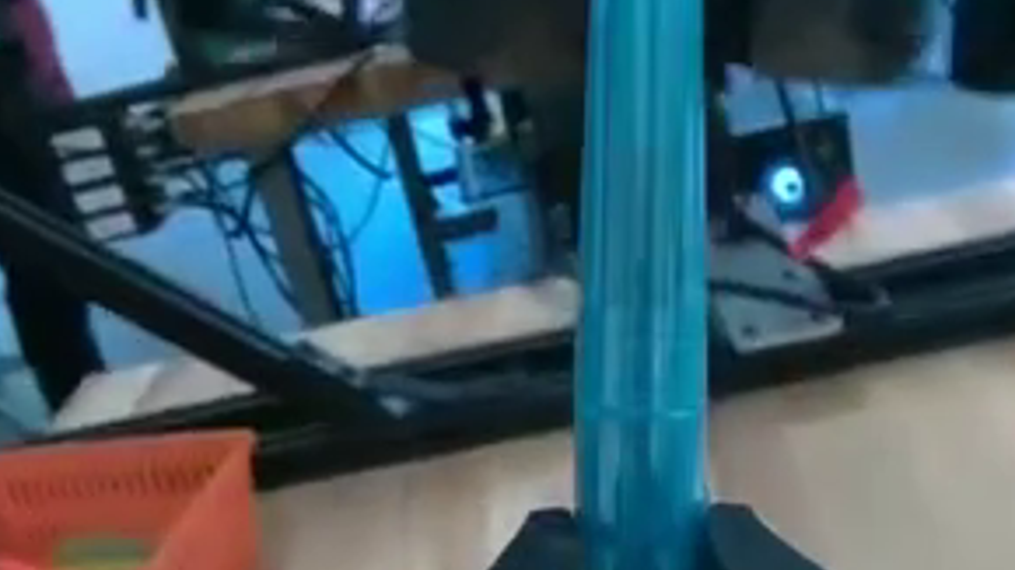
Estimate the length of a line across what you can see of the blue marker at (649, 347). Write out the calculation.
True size ~ 1.1 cm
Opposite edges: (579, 347), (705, 347)
Size in the image = 705 - 579 = 126 px
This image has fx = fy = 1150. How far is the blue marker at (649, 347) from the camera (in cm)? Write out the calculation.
Distance = focal length * true size / size in the image = 1150 * 1.1 / 126 = 10.0 cm
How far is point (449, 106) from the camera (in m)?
1.502
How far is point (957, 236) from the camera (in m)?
0.596
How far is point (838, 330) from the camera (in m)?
0.525
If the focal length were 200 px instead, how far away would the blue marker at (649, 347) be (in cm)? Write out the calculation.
Distance = focal length * true size / size in the image = 200 * 1.1 / 126 = 1.7 cm
